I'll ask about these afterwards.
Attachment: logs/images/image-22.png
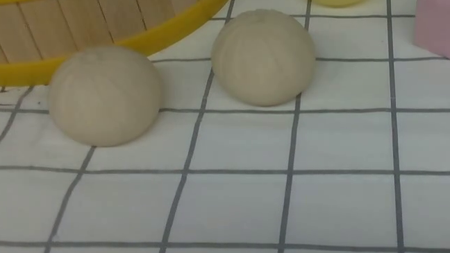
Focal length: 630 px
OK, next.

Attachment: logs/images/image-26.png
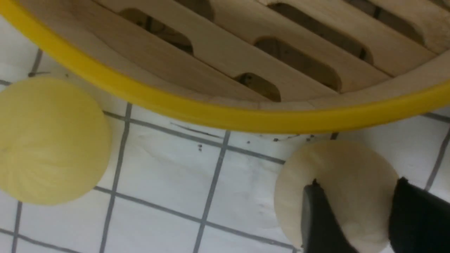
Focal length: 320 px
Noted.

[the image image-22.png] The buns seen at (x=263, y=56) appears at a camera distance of 30 cm.
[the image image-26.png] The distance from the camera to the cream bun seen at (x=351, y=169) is 12 cm.
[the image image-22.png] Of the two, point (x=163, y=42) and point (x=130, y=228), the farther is point (x=163, y=42).
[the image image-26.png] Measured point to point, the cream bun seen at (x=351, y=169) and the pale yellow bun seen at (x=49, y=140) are 12 cm apart.
